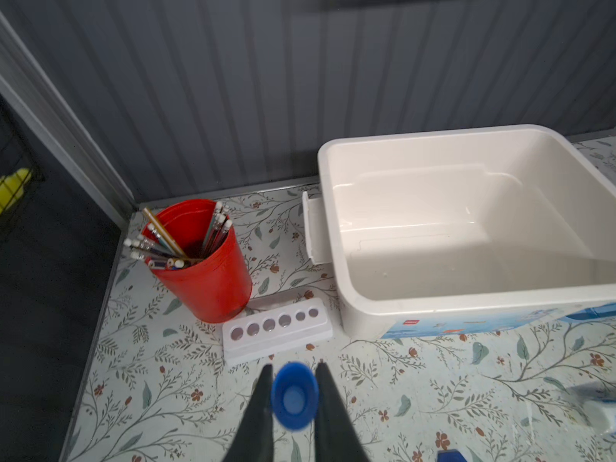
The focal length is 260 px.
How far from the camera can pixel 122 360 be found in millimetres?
362

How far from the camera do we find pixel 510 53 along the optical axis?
0.484 metres

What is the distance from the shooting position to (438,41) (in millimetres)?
442

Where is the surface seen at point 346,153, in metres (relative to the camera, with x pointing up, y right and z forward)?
(0.103, 0.053, 0.371)

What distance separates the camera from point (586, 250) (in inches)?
12.89

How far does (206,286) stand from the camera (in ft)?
1.020

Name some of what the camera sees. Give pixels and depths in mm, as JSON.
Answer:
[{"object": "blue-capped test tube", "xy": [294, 395], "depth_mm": 77}, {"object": "rack", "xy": [278, 326], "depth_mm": 345}]

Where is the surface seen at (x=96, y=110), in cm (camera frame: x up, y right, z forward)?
(18.7, -35.2, 40.8)

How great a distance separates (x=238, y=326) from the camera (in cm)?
34.3

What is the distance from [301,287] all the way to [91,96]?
1.447 feet

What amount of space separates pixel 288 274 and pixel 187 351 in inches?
7.34

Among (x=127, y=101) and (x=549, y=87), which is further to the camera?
(x=549, y=87)

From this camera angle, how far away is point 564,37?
48.1cm

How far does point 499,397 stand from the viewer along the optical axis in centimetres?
34.4

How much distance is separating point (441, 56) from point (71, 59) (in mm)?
584

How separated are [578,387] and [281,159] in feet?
1.844

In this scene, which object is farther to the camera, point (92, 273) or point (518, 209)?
point (92, 273)

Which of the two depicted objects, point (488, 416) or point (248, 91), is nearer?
point (488, 416)
